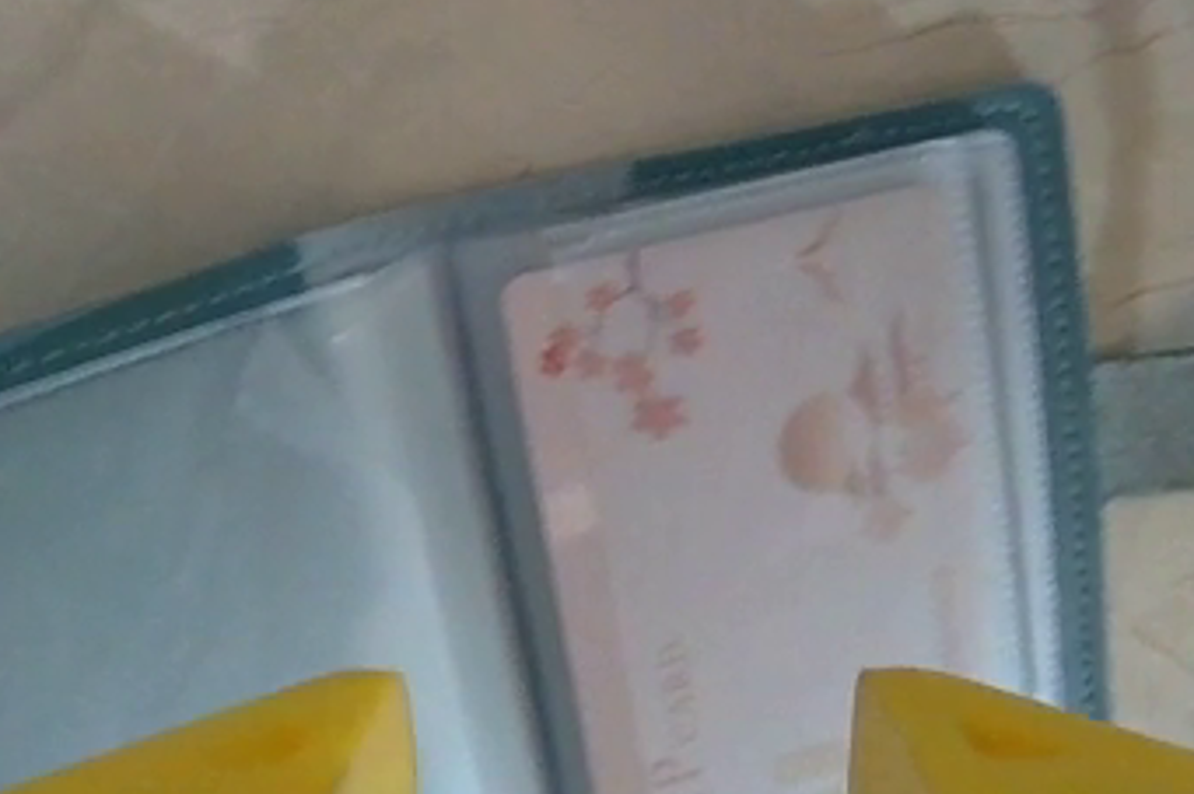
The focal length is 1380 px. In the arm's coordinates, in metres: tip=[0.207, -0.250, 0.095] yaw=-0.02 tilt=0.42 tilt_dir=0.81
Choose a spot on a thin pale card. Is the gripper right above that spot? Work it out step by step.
Thin pale card: at (761, 424)
Going straight down, the gripper lands at: (453, 443)
Offset right in the picture ≈ 0.036 m
Offset up in the picture ≈ 0.001 m
Picture right, in the arm's axes = (cos(yaw), sin(yaw)) = (cos(-0.02), sin(-0.02)) = (1.000, -0.020)
Picture up, in the arm's axes = (-sin(yaw), cos(yaw)) = (0.020, 1.000)
Move = offset right × picture right + offset up × picture up = 0.036 × (1.000, -0.020) + 0.001 × (0.020, 1.000) = (0.036, 0.000) m
New position = tip + move = (0.207, -0.250) + (0.036, 0.000) = (0.243, -0.250) m
Distance to move = √(0.036² + 0.000²) = 0.036 m
Lined up (within 0.02 m)? 0.036 ≥ 0.02, so no
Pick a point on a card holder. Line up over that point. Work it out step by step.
Card holder: at (621, 452)
Going straight down, the gripper lands at: (453, 443)
Offset right in the picture ≈ 0.019 m
Offset up in the picture ≈ -0.002 m
Picture right, in the arm's axes = (cos(yaw), sin(yaw)) = (cos(-0.02), sin(-0.02)) = (1.000, -0.020)
Picture up, in the arm's axes = (-sin(yaw), cos(yaw)) = (0.020, 1.000)
Move = offset right × picture right + offset up × picture up = 0.019 × (1.000, -0.020) + (-0.002) × (0.020, 1.000) = (0.019, -0.002) m
New position = tip + move = (0.207, -0.250) + (0.019, -0.002) = (0.226, -0.252) m
Distance to move = √(0.019² + (-0.002)²) = 0.019 m
Lined up already (within 0.02 m)? 0.019 < 0.02, so yes
